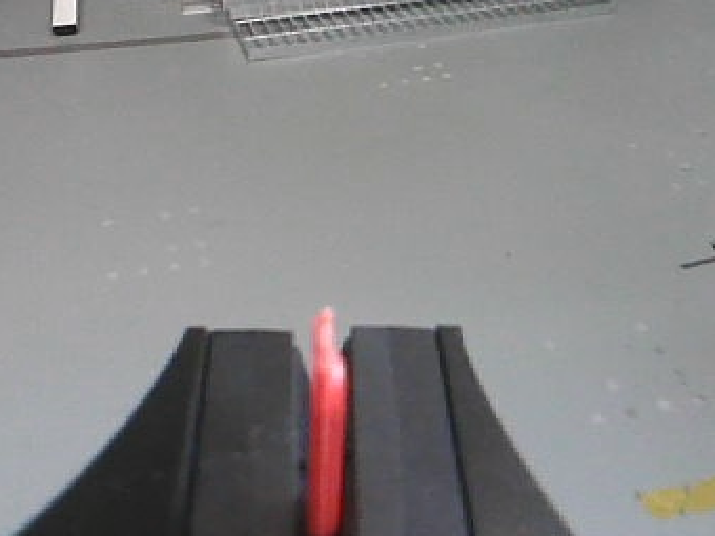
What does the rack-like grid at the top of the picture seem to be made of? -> It seems to be made of metal wire.
Which is farther away in this picture, the spot at 324,440 or the spot at 135,93? -> The spot at 135,93
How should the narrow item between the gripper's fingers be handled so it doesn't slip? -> Keep a firm, even grip on both sides and move it slowly.
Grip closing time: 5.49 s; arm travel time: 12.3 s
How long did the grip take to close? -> The grip took 5.49 seconds to close.
Quick one: depth of the spot at 625,257, in m? Roughly is fine. -> 1.8m
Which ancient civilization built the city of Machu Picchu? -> The Inca built Machu Picchu.
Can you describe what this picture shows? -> A dark gripper holds a thin red object above a grey, speckled surface, with a wire grid at the top and a bit of yellow at the lower right.
